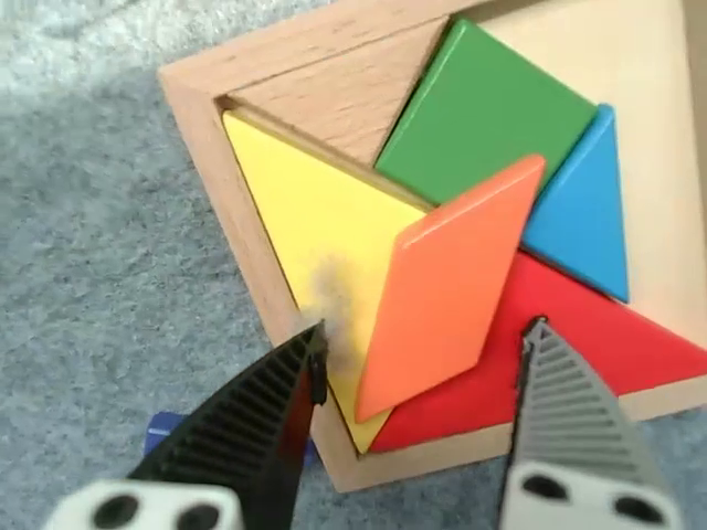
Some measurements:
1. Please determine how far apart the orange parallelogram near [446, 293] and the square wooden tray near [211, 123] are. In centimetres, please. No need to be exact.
Around 6 cm.
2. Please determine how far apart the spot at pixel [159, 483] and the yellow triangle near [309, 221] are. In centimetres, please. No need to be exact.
Around 6 cm.
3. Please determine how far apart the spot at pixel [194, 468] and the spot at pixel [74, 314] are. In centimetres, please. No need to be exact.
Around 8 cm.
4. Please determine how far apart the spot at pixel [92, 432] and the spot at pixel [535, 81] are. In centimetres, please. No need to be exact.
Around 15 cm.
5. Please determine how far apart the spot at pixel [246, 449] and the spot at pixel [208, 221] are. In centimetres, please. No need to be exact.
Around 6 cm.
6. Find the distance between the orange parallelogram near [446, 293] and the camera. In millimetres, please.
Around 114 mm.
